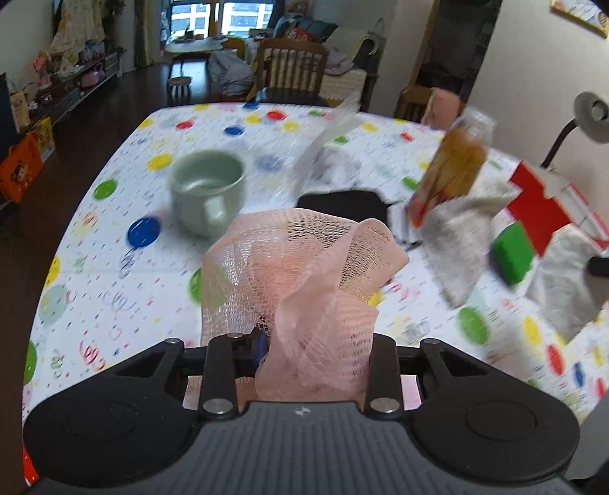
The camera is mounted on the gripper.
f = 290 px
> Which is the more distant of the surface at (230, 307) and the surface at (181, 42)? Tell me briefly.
The surface at (181, 42) is the more distant one.
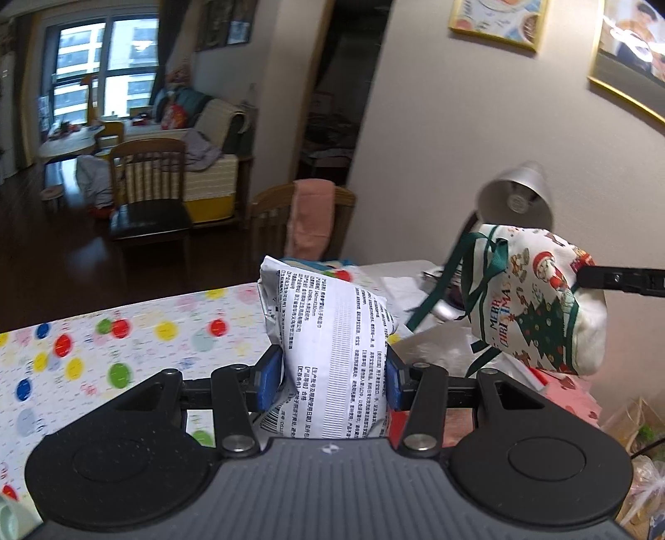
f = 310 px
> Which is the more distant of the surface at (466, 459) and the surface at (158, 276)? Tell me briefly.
The surface at (158, 276) is the more distant one.
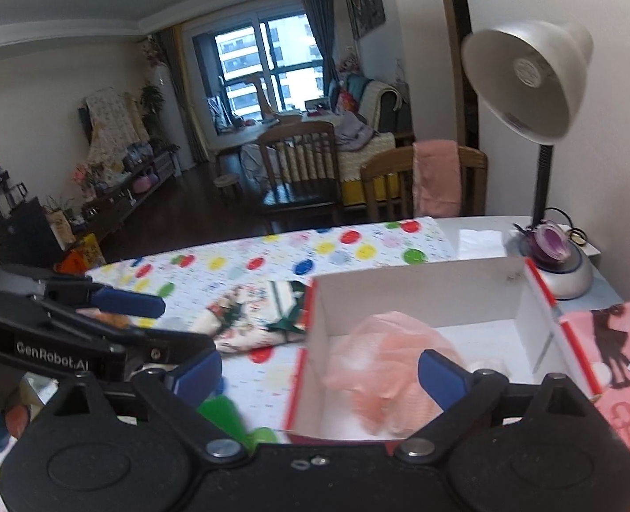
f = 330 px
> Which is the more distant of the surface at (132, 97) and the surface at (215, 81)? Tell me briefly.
The surface at (215, 81) is the more distant one.
